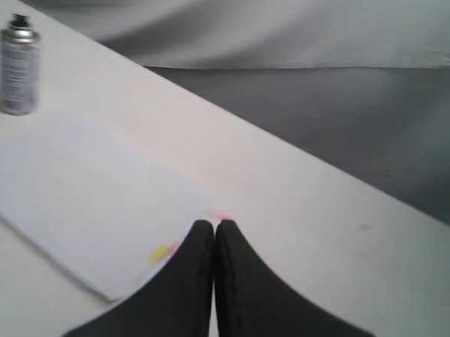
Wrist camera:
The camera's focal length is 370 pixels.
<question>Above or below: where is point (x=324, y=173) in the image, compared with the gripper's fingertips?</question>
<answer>above</answer>
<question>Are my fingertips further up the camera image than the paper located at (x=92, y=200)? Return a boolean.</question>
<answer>false</answer>
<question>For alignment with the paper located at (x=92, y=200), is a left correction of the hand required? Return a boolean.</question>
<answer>true</answer>
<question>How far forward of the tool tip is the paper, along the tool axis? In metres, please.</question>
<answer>0.366</answer>
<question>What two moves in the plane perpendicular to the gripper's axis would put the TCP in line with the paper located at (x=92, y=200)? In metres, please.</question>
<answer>0.160 left, 0.156 down</answer>
